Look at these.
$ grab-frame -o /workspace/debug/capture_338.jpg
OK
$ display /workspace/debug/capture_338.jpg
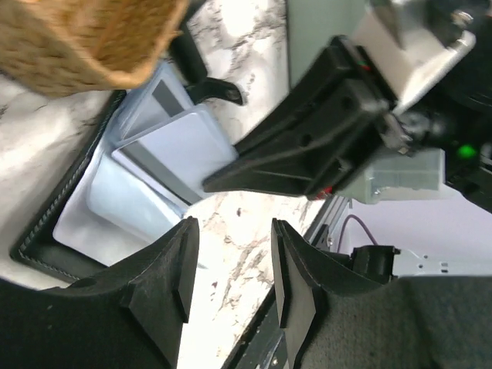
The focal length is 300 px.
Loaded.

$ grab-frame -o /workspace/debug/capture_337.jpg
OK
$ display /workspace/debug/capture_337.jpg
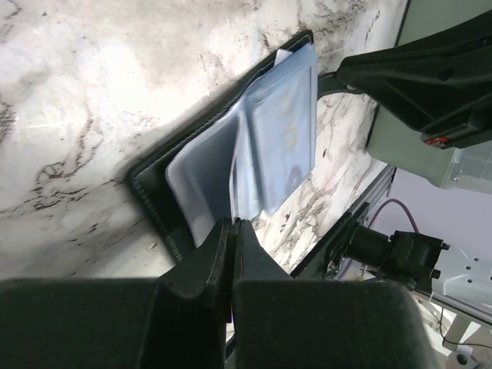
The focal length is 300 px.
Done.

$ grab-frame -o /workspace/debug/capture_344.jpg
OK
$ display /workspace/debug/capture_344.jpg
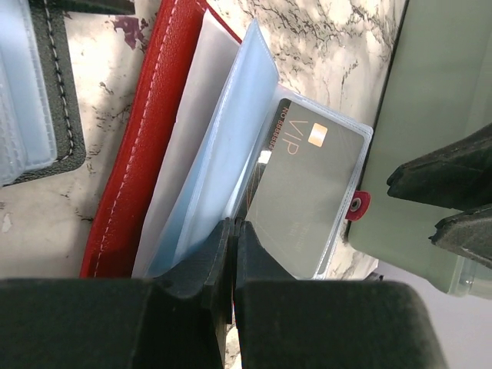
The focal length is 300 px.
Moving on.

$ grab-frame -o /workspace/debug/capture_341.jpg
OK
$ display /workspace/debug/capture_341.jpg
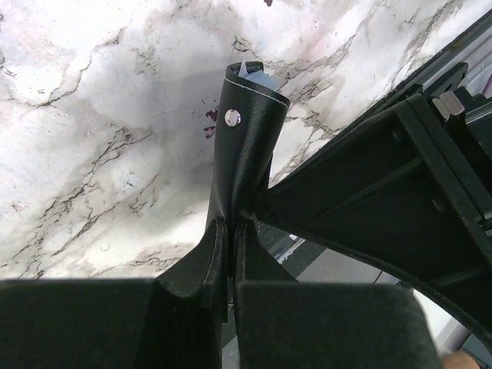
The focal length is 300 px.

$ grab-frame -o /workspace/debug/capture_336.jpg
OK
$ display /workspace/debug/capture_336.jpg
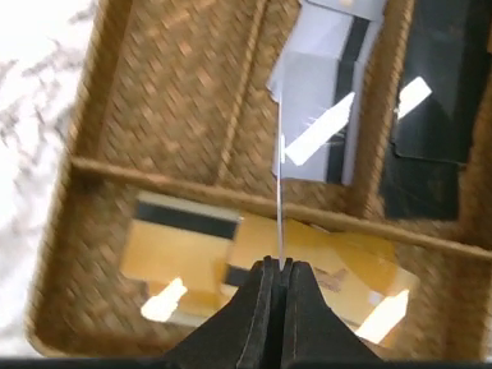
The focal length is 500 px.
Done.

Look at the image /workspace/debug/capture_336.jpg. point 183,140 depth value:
0.34 meters
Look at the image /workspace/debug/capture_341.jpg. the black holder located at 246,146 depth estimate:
0.12 meters
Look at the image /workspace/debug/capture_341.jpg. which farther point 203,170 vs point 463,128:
Point 203,170
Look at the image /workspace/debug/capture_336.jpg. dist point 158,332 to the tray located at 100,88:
0.15 meters
